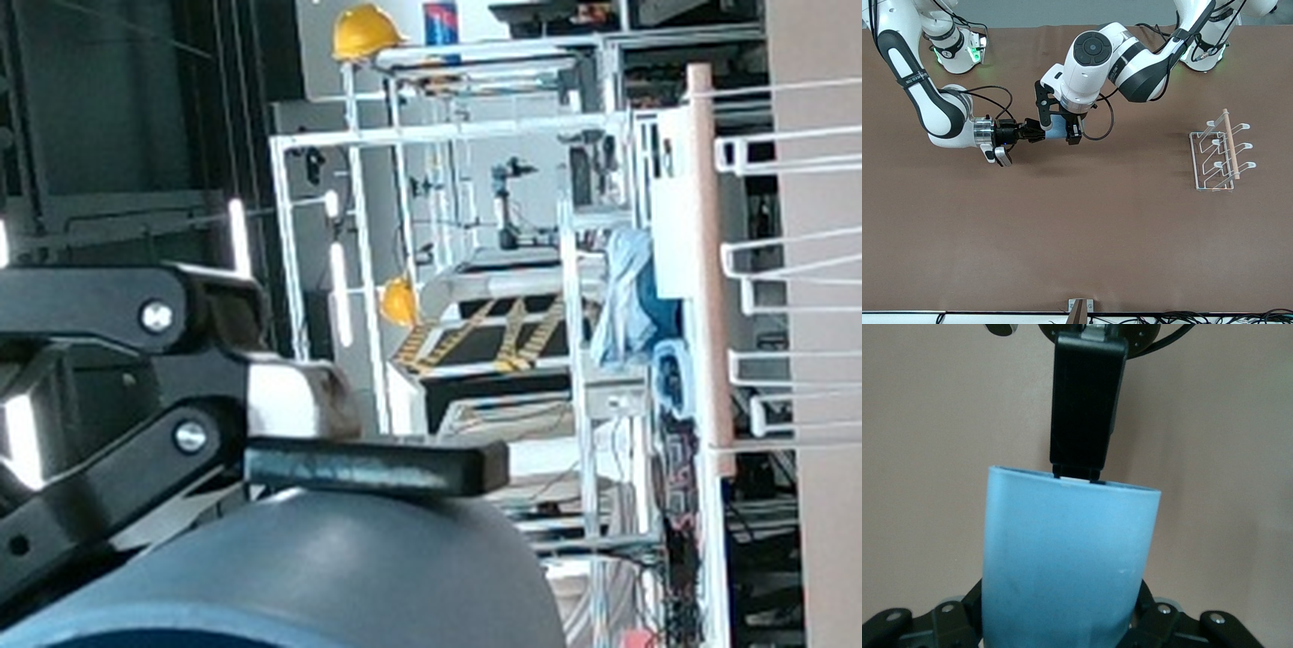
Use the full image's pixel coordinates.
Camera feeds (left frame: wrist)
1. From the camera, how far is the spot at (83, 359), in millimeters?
270 mm.
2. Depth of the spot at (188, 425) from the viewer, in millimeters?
234 mm.
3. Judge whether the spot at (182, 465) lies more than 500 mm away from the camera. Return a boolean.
False
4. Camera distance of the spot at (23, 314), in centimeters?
24.7 cm.
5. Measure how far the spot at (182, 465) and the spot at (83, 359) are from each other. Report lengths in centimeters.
5.2 cm.
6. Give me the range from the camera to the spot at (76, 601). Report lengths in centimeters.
13.9 cm.
